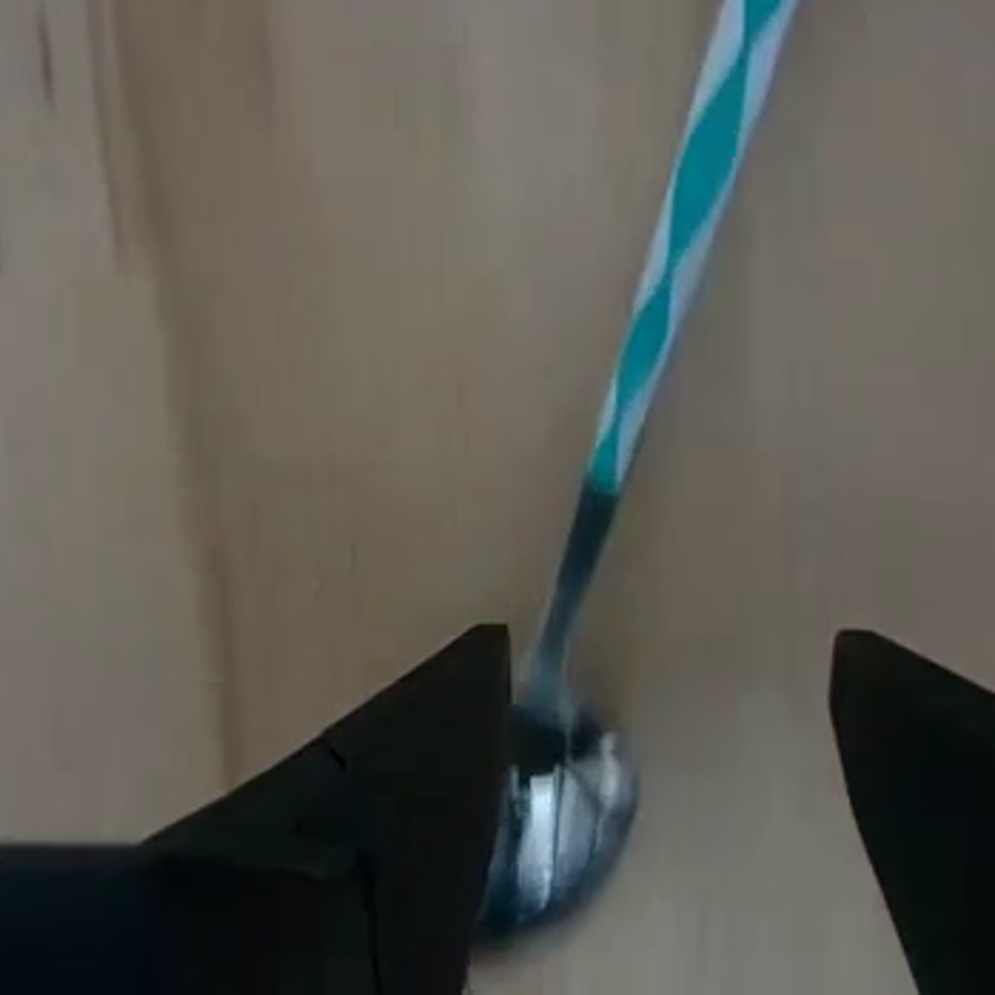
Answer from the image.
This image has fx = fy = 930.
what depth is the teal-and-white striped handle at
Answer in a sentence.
The z-distance from the camera to the teal-and-white striped handle is 4.7 inches.

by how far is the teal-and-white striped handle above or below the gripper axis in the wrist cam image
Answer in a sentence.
Measured in the wrist cam image, the teal-and-white striped handle's vertical distance from the end effector's aim line is 1.8 inches up.

